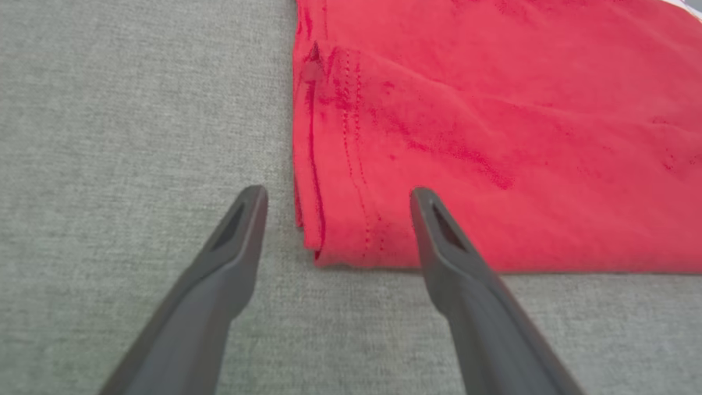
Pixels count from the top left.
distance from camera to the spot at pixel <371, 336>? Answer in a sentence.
The camera sees the spot at pixel <371, 336> at a depth of 0.121m.
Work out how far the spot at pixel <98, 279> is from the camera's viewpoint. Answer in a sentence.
Relative to the camera, the spot at pixel <98, 279> sits at a depth of 0.110m.
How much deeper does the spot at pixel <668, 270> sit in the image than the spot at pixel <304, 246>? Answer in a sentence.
The difference in camera distance, the spot at pixel <668, 270> minus the spot at pixel <304, 246>, is 0.037m.
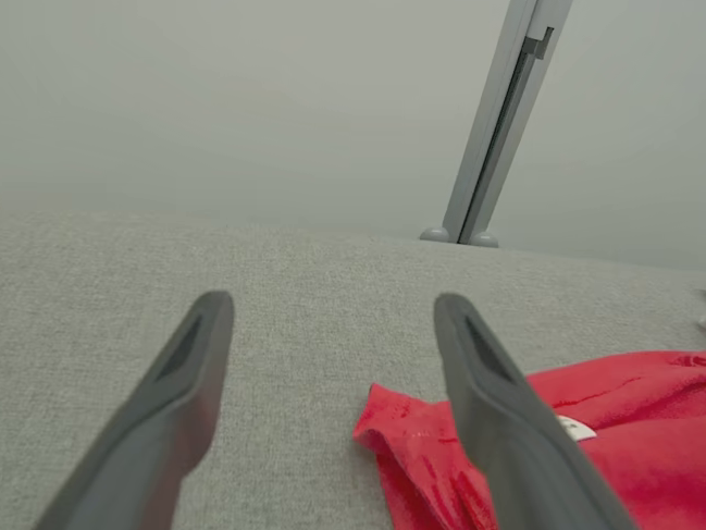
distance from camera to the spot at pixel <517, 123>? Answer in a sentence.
The camera sees the spot at pixel <517, 123> at a depth of 0.658m.
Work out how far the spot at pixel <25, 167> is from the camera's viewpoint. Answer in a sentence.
Relative to the camera, the spot at pixel <25, 167> sits at a depth of 0.636m.
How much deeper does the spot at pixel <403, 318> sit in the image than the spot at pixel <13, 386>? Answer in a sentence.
The difference in camera distance, the spot at pixel <403, 318> minus the spot at pixel <13, 386>, is 0.088m.
